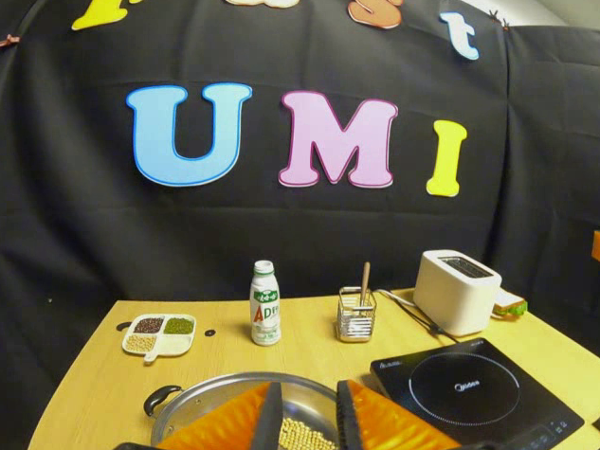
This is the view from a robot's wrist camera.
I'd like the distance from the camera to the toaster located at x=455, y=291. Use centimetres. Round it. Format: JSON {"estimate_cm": 58}
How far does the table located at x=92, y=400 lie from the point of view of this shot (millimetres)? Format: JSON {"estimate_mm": 338}
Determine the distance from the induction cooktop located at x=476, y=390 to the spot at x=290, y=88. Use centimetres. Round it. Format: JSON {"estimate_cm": 88}
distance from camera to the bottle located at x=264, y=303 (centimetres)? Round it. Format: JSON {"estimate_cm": 56}
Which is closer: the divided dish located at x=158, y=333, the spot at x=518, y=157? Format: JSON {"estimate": "divided dish located at x=158, y=333"}
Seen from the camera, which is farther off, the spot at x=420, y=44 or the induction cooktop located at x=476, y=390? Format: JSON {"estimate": "spot at x=420, y=44"}
